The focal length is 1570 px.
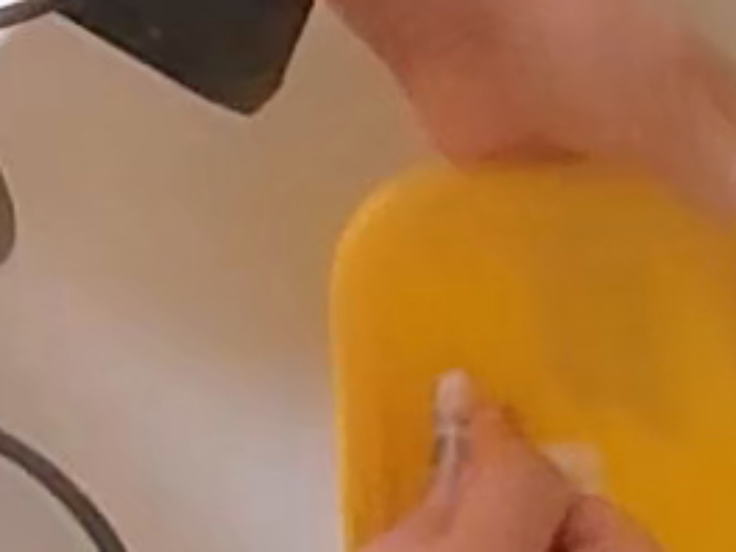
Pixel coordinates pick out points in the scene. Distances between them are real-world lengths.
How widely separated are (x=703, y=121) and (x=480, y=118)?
0.058m

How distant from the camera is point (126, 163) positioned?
0.535 metres

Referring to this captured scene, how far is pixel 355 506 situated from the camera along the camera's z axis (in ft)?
1.502

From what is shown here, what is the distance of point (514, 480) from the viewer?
1.312ft

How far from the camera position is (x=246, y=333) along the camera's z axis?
1.759 ft

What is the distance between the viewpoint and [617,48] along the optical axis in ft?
1.286

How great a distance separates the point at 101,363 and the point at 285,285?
6.5 centimetres

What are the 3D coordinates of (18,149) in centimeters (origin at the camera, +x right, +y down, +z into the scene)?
(-11.5, -4.3, 52.9)

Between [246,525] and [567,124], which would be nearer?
[567,124]

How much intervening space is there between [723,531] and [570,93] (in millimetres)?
182

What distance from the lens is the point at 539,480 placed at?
1.304ft

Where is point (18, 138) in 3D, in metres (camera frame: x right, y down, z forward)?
(-0.115, -0.046, 0.528)

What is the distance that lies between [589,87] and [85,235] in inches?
8.12

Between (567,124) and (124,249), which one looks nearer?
(567,124)

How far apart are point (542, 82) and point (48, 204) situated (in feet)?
0.665

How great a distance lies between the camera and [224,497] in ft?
1.715

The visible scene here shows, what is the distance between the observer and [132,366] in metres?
0.532

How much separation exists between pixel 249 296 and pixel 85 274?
55 mm

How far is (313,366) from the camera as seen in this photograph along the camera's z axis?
535 mm

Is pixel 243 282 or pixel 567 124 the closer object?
pixel 567 124

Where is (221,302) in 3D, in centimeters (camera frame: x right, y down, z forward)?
(-4.9, 0.8, 53.7)
